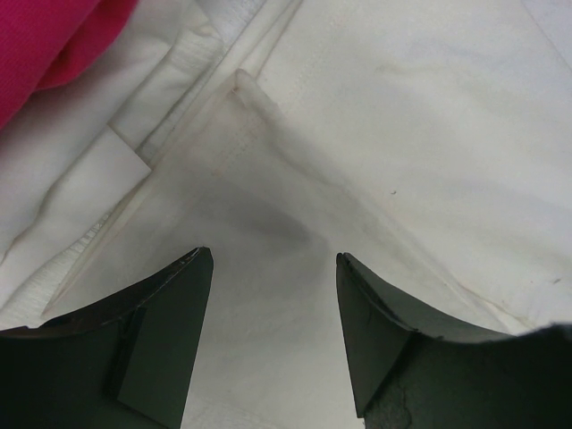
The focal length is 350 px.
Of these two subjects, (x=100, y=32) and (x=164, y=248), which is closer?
(x=100, y=32)

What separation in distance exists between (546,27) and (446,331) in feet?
0.620

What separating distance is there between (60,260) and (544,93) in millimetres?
250

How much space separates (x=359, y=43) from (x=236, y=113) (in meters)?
0.063

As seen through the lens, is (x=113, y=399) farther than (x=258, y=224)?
No

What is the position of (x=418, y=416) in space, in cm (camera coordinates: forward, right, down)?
(6.5, 2.5, 3.7)

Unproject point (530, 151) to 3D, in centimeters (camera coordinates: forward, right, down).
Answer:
(19.4, 13.7, -3.7)

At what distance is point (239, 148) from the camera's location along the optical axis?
151 millimetres

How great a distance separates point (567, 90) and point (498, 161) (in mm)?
54

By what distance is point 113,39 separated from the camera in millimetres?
99

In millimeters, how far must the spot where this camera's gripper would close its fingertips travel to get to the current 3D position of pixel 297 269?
29

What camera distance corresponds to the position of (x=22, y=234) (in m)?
0.125

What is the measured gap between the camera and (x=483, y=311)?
21.6 centimetres

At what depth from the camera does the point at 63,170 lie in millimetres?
116

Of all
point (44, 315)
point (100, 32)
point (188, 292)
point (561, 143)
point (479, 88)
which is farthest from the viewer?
point (561, 143)

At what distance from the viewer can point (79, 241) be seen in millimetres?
143

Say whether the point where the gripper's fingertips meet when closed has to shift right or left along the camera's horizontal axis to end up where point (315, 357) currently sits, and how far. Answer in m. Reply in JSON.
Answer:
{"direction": "right", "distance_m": 0.022}

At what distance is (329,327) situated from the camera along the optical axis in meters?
0.189

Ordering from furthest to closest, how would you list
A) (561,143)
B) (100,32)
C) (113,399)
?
(561,143) → (100,32) → (113,399)

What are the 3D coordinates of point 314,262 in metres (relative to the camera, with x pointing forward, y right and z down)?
(0.176, 0.015, 0.022)

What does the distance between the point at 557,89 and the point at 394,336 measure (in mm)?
195

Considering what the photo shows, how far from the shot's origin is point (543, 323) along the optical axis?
0.760 ft

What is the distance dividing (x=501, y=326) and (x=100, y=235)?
23.7 centimetres

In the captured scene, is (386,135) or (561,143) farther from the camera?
(561,143)

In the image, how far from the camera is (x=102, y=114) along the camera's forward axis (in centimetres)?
11.5

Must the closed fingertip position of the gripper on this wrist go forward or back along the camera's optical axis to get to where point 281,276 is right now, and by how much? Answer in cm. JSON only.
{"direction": "forward", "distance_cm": 2.4}

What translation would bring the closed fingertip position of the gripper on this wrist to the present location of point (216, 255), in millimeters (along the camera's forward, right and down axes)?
(12, -26, 0)
